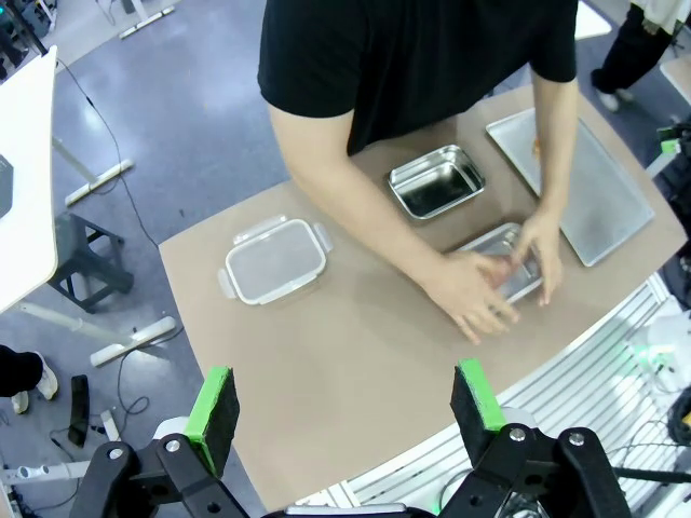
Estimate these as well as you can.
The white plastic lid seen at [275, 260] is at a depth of 76.8 cm.
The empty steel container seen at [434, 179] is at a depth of 82.7 cm.
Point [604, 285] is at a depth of 73.0 cm.
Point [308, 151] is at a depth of 54.1 cm.
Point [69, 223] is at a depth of 137.3 cm.
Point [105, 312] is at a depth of 167.4 cm.
